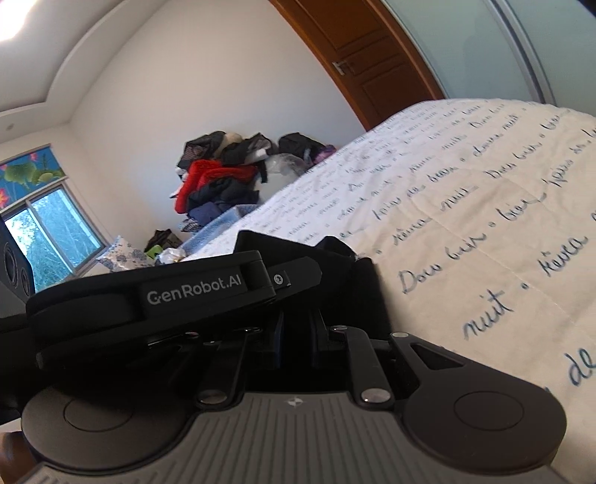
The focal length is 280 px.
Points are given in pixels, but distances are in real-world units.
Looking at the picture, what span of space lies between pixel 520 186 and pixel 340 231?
19.2 cm

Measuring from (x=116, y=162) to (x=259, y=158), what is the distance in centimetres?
178.2

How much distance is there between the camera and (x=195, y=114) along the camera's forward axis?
2.25m

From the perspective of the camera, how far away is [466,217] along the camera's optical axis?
18.0cm

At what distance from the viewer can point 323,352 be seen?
8.8 centimetres

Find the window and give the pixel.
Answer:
(48,227)

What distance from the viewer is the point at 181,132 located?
233.4 centimetres

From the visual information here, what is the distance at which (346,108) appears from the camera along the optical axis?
6.964 ft

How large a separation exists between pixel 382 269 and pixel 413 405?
0.16 metres

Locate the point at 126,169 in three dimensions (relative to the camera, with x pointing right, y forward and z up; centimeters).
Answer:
(-181.8, 253.7, 90.5)

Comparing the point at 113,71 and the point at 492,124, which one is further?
the point at 113,71

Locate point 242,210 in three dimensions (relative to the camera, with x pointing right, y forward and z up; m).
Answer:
(-0.212, 1.114, 0.170)

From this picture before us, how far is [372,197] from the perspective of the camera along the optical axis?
31.9 centimetres

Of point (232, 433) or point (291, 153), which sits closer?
point (232, 433)

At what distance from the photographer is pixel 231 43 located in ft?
6.29

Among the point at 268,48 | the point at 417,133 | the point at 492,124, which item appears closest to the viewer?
the point at 492,124

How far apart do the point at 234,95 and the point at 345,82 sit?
3.185ft

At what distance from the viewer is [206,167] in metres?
1.85
